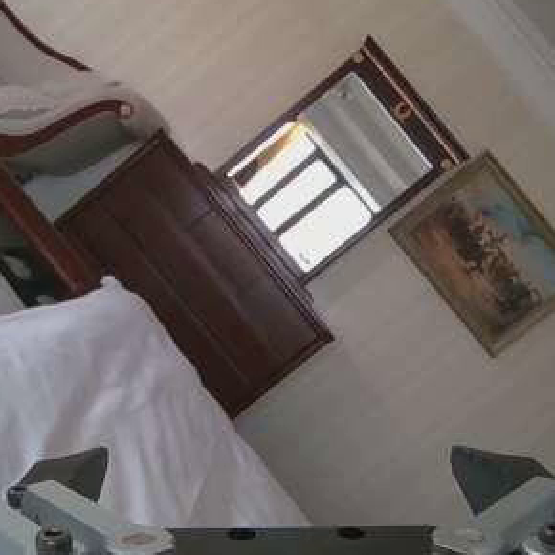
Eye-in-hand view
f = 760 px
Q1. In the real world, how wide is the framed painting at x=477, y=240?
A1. That'd be about 81.2 cm.

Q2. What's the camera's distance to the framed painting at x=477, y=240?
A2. It's about 365.5 cm away.

